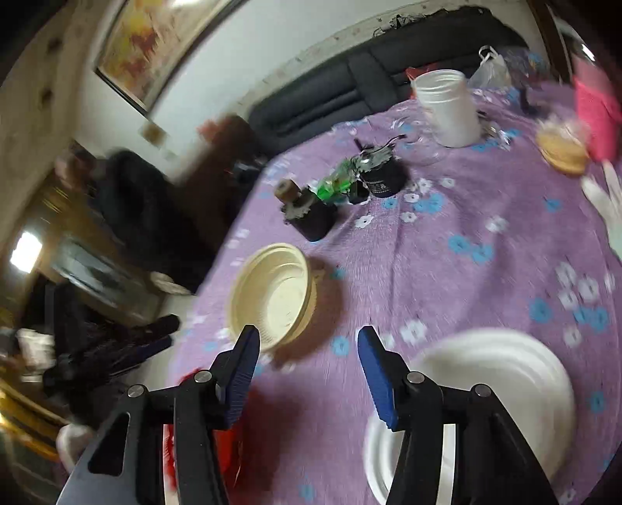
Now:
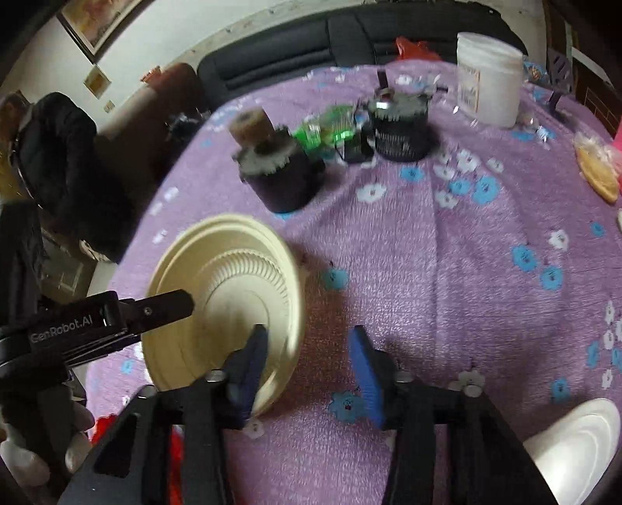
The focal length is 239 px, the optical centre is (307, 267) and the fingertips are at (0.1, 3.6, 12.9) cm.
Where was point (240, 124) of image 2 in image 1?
[279, 190]
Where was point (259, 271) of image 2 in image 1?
[299, 275]
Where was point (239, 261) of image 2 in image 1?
[288, 270]
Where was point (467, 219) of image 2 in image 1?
[421, 226]
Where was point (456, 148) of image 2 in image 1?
[418, 177]
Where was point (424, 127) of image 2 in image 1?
[394, 169]
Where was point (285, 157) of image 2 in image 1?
[307, 207]
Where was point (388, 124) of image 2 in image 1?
[368, 174]
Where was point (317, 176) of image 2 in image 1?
[333, 214]
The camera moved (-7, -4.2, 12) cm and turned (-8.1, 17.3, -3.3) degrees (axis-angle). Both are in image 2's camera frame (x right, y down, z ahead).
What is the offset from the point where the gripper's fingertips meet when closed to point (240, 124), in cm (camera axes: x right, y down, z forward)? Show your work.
Match in image 1: (279, 190)
Lens distortion: too large to triangulate
Estimated depth ≈ 15.9 cm
Right of the camera ≈ -5.3 cm
Down from the camera ≈ -11.3 cm
Offset = (right, down, depth) - fingertips = (-5.3, -11.3, 15.9) - (0.1, 3.6, 12.9) = (-5.4, -14.9, 3.0) cm
Between the fingers? no
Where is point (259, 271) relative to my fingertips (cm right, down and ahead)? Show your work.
Match in image 1: (299, 275)
Lens distortion: small
With the camera's turn undone = (299, 275) rotated by (8.1, -17.3, 3.3) degrees = (224, 238)
Parallax in x = 224 - 259 = -35 px
Pixels from centre = 224 - 307 = -83 px
Depth = (focal length · move right - pixels from centre · move ahead) / parallax = (239 · (-7) - (-83) · 12) / (-35) = (-1673 - (-996)) / (-35) = -677 / (-35) = 19.3 cm
Right of the camera = (x - centre x) · depth / focal length = (259 - 307) · 19.3 / 239 = -3.9 cm
Down from the camera = (y - centre y) · depth / focal length = (271 - 267) · 19.3 / 239 = 0.3 cm
Offset = (right, down, depth) - fingertips = (-3.9, 0.3, 19.3) - (0.1, 3.6, 12.9) = (-4.0, -3.3, 6.4) cm
Between the fingers? no
